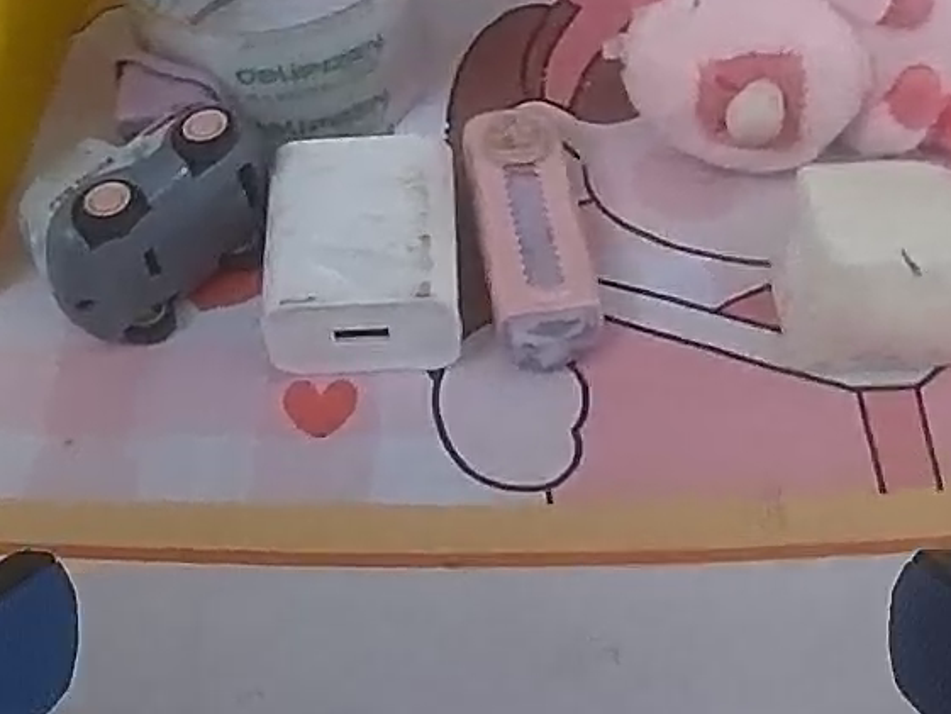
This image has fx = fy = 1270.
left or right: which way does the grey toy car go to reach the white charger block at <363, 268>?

right

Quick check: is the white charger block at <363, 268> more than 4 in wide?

nope

